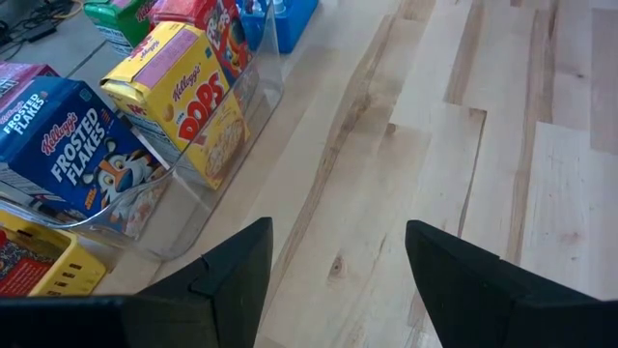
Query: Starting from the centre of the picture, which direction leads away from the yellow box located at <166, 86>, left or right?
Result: Right.
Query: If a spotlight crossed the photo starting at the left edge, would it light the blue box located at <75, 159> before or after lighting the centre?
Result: Before.
